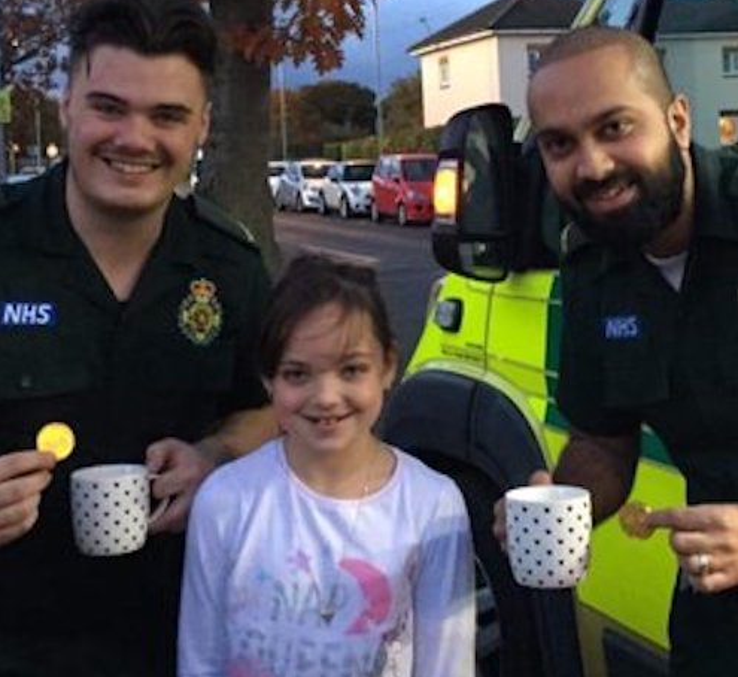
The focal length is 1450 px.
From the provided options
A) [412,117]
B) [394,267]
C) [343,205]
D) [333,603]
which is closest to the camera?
[333,603]

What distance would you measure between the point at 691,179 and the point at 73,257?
42.9 inches

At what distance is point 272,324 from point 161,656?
2.42 feet

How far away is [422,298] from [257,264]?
559 inches

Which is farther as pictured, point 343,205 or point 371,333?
point 343,205

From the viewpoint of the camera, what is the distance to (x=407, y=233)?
30.8m

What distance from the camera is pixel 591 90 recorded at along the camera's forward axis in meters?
2.40

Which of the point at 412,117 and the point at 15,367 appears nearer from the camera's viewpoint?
the point at 15,367

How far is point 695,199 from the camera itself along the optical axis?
2441 millimetres

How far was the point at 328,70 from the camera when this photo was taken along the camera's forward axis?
9.56 meters

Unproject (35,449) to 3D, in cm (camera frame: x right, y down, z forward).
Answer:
(-58, 19, 253)

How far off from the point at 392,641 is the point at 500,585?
140 cm

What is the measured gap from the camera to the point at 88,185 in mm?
2532

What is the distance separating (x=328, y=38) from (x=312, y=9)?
0.23 meters

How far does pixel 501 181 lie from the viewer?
11.4 ft

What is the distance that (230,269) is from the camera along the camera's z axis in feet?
9.16

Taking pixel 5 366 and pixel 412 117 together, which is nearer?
pixel 5 366

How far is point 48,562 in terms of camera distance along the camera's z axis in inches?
102

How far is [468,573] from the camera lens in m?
2.47

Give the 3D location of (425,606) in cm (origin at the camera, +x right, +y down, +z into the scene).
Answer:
(10, 45, 244)

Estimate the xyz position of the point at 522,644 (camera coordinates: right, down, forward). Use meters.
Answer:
(0.39, 0.78, 3.68)

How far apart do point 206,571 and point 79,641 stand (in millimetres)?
388

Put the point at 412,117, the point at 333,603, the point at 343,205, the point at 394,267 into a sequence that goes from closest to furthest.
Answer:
the point at 333,603 < the point at 394,267 < the point at 343,205 < the point at 412,117
